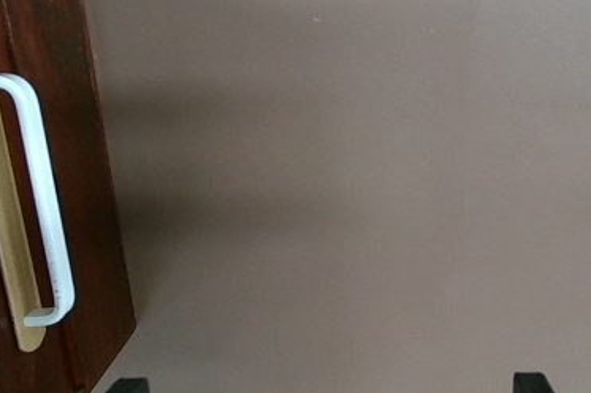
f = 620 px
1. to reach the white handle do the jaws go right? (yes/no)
No.
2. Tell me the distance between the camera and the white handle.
Around 374 millimeters.
